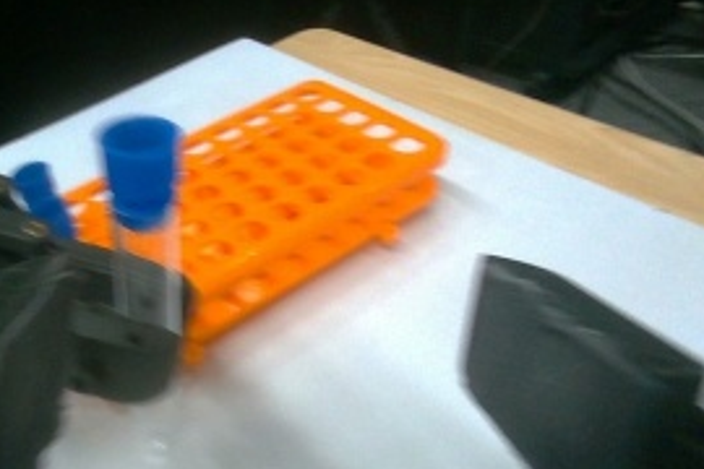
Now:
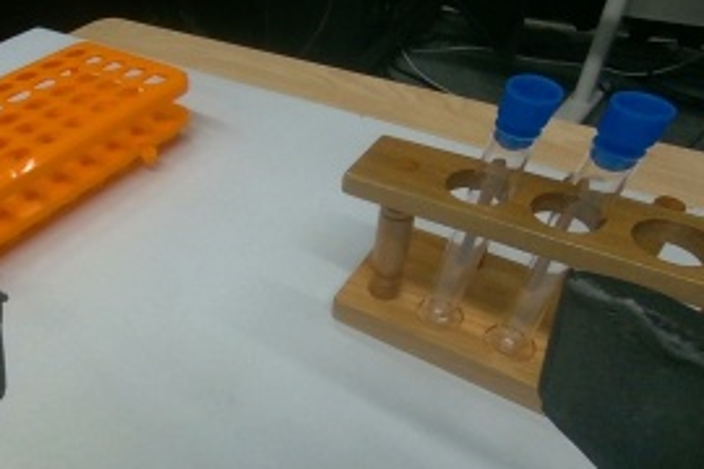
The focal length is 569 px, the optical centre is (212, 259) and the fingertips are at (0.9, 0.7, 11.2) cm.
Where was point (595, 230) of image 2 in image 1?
out of view
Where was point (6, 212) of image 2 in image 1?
[232, 294]
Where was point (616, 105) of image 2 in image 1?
out of view
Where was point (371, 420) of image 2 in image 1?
out of view
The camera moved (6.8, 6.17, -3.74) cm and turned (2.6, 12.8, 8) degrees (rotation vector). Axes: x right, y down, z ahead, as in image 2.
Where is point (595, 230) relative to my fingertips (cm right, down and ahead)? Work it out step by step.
Match in image 1: out of view, so can't triangulate
Depth ≈ 18.1 cm
Right of the camera = (x − centre x) × depth / focal length = (595 − 212) × 18.1 / 569 = 12.2 cm
Down from the camera = (y − centre y) × depth / focal length = (230 − 259) × 18.1 / 569 = -0.9 cm
From the fingertips = (right, down, depth) − fingertips = (12.2, -0.9, 18.1) − (0.9, 0.7, 11.2) = (11.3, -1.6, 6.9) cm
Between the fingers? no
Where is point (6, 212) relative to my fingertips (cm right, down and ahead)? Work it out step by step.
Match in image 1: (232, 294)
Lens distortion: small
Without the rotation = (232, 294) rotated by (-2.6, -12.8, -8) degrees = (110, 327)
Shift in y = 327 − 212 = 115 px
Pixels from centre = 327 − 259 = 68 px
Depth = (focal length × move down − pixels from centre × move ahead) / shift = (569 × 6.17 − 68 × (-3.74)) / 115 = (3510.73 − (-254.32)) / 115 = 3765.05 / 115 = 32.7 cm
Right of the camera = (x − centre x) × depth / focal length = (6 − 212) × 32.7 / 569 = -11.8 cm
Down from the camera = (y − centre y) × depth / focal length = (212 − 259) × 32.7 / 569 = -2.7 cm
From the fingertips = (right, down, depth) − fingertips = (-11.8, -2.7, 32.7) − (0.9, 0.7, 11.2) = (-12.7, -3.4, 21.5) cm
Between the fingers? no
